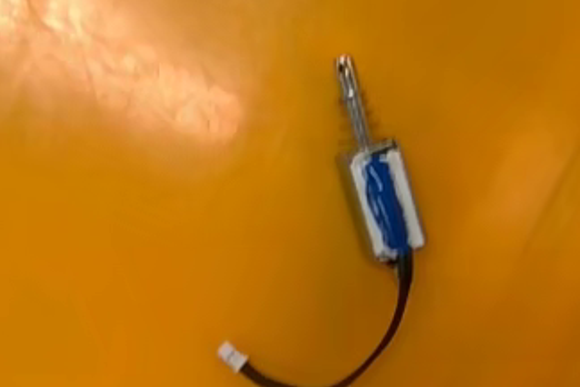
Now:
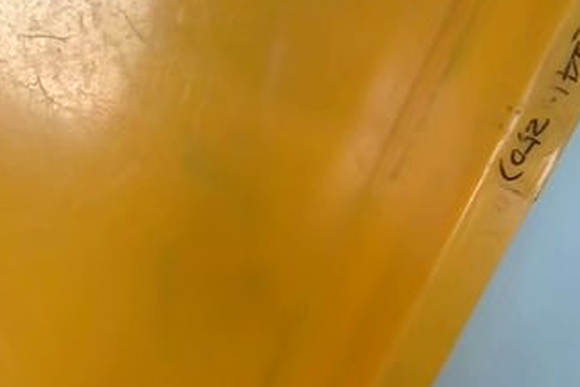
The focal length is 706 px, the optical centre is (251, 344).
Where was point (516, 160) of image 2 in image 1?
out of view
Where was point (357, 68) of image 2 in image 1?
[557, 37]
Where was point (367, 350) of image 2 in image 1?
out of view
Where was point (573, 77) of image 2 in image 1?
out of view
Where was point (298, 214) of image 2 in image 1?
[484, 205]
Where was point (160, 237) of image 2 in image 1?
[327, 231]
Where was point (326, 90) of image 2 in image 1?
[521, 63]
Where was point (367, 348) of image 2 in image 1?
out of view
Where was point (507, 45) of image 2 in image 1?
out of view
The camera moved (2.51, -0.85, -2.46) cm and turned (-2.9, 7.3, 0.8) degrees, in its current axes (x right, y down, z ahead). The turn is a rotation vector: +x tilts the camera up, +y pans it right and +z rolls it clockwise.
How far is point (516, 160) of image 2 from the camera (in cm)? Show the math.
In image 1: out of view, so can't triangulate
Depth ≈ 16.8 cm
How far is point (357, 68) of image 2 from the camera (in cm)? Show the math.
In image 1: (557, 37)
Lens distortion: small
Without the rotation = (557, 37) rotated by (2.9, -7.3, -0.8) degrees = (457, 5)
Disparity in x = 457 - 357 = 100 px
Pixels from centre = 457 - 251 = 206 px
Depth = (focal length · move right - pixels from centre · move ahead) / disparity = (706 · 2.51 - 206 · (-2.46)) / 100 = (1772.06 - (-506.76)) / 100 = 2278.82 / 100 = 22.8 cm
